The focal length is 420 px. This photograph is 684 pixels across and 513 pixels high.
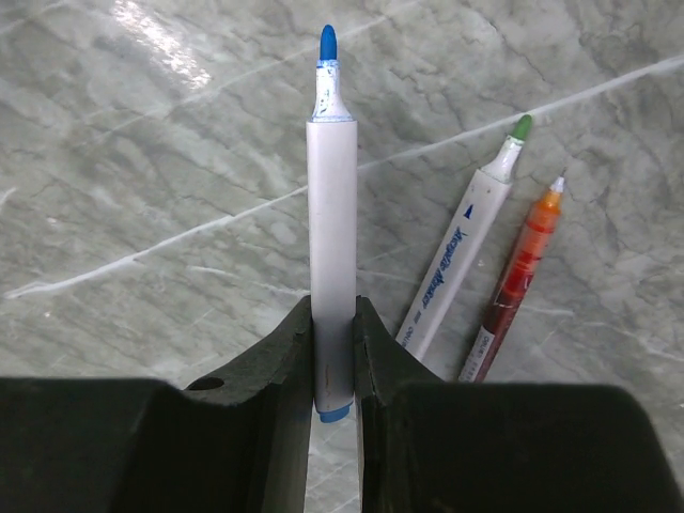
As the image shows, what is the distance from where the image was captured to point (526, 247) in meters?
0.146

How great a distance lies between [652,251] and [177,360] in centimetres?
19.4

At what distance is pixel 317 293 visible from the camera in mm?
121

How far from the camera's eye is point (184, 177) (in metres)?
0.142

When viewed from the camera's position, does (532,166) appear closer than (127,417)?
No

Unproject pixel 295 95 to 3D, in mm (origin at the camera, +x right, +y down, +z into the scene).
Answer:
(-17, -49, 130)

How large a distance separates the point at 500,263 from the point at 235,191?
99mm

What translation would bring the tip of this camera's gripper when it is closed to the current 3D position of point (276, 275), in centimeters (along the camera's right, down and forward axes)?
(-2.3, -1.0, 1.0)

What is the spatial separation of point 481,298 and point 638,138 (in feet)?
0.247

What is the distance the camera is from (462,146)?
0.137m

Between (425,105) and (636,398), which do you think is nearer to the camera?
(425,105)

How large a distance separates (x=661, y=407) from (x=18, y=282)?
0.281 metres

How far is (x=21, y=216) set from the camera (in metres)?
0.149

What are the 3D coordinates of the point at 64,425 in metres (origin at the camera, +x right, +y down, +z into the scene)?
(-0.022, 0.013, 0.032)

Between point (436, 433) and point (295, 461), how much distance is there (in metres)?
0.059

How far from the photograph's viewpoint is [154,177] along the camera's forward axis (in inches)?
5.59

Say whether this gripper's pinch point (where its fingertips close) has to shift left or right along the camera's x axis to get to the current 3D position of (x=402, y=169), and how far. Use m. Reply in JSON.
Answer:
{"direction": "right", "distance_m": 0.023}

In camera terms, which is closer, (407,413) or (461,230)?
(407,413)

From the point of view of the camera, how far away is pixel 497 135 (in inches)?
5.31

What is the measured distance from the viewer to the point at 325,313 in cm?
12.2

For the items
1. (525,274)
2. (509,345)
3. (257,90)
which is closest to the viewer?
(257,90)

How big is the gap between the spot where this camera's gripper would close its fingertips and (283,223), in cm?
3.4

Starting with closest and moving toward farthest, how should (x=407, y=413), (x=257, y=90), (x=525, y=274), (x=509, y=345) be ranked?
1. (x=407, y=413)
2. (x=257, y=90)
3. (x=525, y=274)
4. (x=509, y=345)

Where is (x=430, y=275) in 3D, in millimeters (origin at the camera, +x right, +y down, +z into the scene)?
(29, 8, 153)

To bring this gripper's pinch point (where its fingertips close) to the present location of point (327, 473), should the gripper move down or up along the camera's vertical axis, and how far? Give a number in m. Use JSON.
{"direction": "down", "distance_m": 0.095}

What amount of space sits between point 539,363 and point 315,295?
11.4 centimetres

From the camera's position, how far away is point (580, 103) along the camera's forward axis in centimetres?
13.0
